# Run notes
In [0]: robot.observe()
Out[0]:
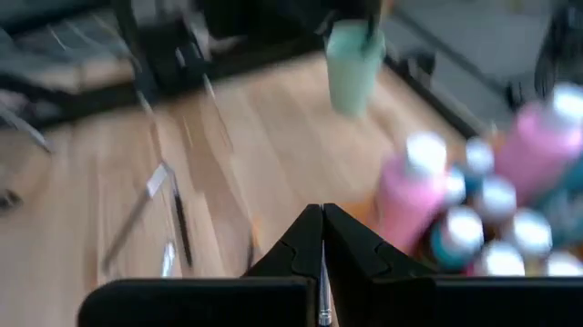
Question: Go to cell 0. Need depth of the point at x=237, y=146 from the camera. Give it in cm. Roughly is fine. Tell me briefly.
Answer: Close to 43 cm.

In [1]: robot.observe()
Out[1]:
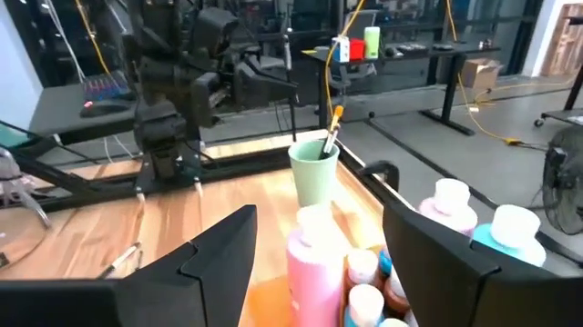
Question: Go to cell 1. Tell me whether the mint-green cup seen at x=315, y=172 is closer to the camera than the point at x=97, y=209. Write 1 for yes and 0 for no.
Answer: 1

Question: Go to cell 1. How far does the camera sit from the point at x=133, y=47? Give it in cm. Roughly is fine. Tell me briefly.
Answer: Maybe 38 cm.

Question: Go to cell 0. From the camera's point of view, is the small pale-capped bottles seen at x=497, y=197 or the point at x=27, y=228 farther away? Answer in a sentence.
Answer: That's the point at x=27, y=228.

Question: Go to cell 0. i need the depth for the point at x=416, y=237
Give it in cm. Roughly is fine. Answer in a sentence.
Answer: It's about 28 cm away.

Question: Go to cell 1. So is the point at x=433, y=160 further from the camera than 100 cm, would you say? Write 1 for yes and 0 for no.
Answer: 1

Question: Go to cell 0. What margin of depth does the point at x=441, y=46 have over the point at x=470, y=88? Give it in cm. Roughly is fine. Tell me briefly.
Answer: 30 cm farther.

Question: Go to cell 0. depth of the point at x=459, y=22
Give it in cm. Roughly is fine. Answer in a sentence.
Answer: It's about 229 cm away.

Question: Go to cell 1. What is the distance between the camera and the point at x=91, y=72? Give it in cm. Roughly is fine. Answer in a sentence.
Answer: The camera is 300 cm from the point at x=91, y=72.

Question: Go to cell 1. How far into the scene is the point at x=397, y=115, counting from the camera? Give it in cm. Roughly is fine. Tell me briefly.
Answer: About 339 cm.

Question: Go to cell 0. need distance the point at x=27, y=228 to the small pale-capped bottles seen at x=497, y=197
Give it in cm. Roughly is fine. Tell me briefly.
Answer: roughly 52 cm

